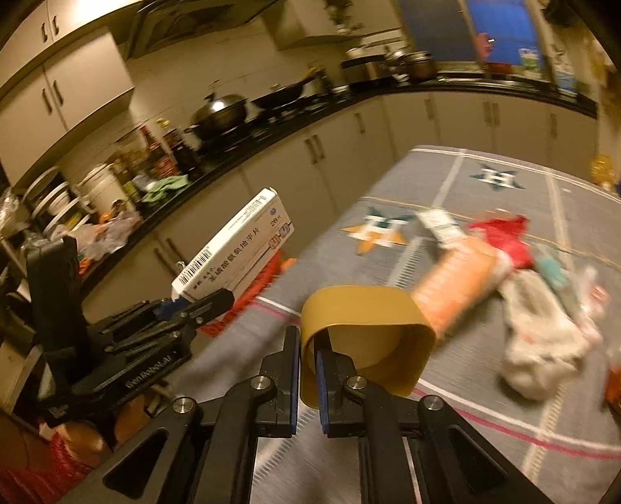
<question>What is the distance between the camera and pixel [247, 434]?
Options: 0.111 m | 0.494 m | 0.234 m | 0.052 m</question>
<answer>0.052 m</answer>
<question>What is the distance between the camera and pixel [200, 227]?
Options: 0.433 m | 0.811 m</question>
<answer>0.811 m</answer>
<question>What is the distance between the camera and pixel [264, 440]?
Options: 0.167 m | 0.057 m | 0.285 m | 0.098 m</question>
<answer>0.167 m</answer>
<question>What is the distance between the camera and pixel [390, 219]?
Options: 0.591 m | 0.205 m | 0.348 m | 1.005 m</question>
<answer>0.348 m</answer>
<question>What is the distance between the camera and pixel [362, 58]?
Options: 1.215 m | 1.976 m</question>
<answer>1.215 m</answer>
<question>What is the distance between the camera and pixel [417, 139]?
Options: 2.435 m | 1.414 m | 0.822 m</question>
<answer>1.414 m</answer>
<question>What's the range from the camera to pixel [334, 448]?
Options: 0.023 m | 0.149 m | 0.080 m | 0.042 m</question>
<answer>0.149 m</answer>
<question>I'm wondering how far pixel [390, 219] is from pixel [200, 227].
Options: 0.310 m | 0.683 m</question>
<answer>0.683 m</answer>
